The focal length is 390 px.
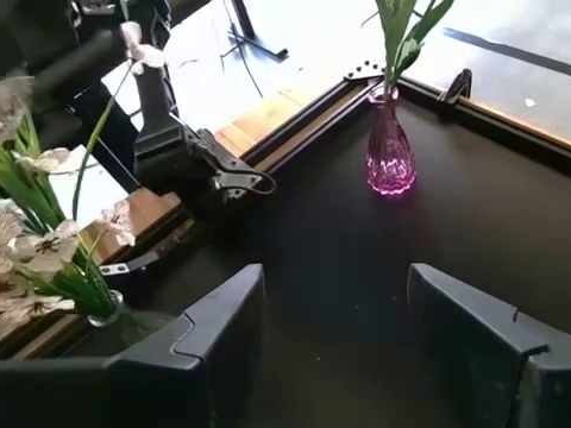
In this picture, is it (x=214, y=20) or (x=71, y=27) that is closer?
(x=71, y=27)

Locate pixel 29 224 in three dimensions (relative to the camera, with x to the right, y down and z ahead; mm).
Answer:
(-158, 6, 246)

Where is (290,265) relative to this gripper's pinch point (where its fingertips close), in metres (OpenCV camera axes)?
(-0.009, 0.049, 0.399)

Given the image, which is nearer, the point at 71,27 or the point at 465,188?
the point at 71,27

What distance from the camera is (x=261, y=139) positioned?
0.644 m

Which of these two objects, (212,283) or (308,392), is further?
(212,283)

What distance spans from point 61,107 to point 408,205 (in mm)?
668

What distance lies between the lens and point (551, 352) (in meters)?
0.058

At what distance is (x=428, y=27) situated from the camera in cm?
32.4

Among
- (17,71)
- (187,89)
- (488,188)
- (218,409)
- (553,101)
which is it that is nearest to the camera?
(218,409)

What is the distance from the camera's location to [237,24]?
267.6 cm

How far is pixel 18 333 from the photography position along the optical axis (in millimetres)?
541

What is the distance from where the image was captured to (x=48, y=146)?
73.7 cm

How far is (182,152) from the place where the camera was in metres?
0.470

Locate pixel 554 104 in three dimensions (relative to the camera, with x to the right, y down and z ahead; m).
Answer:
(1.188, -0.486, 1.624)

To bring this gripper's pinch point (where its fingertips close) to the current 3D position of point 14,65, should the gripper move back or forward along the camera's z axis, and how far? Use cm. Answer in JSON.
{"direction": "forward", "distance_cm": 13.6}

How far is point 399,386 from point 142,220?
1.433 ft

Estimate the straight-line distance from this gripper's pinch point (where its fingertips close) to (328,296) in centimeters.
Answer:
36.9

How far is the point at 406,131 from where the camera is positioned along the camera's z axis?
59.1cm

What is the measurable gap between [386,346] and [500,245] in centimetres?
18.2

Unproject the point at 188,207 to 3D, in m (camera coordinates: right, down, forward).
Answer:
(-0.135, -0.009, 0.552)

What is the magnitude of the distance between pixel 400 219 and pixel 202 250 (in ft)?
0.921

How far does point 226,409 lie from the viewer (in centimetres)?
7.0

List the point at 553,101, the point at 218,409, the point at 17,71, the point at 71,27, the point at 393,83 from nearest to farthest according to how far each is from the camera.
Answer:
the point at 218,409
the point at 17,71
the point at 71,27
the point at 393,83
the point at 553,101

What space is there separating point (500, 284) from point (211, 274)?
1.183 ft

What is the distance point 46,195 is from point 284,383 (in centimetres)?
30.0

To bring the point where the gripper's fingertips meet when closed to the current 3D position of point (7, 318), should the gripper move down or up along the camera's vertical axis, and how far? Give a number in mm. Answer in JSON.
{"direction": "down", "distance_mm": 44}
